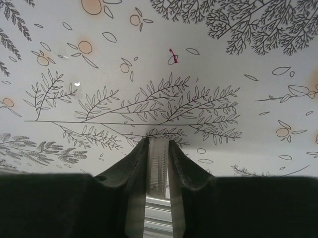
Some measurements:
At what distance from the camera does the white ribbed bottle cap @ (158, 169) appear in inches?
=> 5.2
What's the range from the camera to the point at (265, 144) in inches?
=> 5.3
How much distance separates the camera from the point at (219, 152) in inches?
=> 5.8
